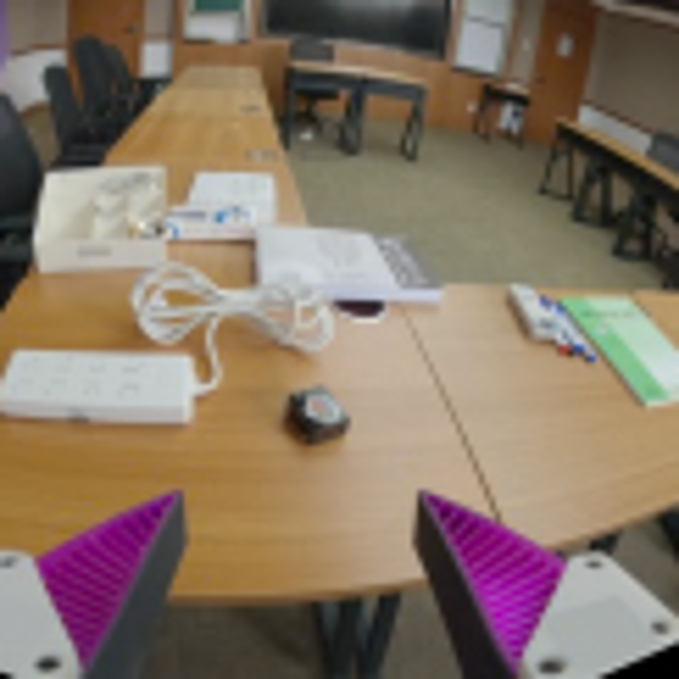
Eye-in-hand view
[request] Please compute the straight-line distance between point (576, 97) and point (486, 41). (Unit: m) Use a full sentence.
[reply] Point (576, 97) and point (486, 41) sit about 1.8 m from each other.
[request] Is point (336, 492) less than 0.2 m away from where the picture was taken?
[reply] no
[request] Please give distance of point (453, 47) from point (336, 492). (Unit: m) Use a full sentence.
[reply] The distance from point (453, 47) to point (336, 492) is 6.3 m.
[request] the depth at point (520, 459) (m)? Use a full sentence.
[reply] The depth at point (520, 459) is 0.5 m.
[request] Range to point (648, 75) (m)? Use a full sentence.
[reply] The camera sees point (648, 75) at a depth of 4.8 m.
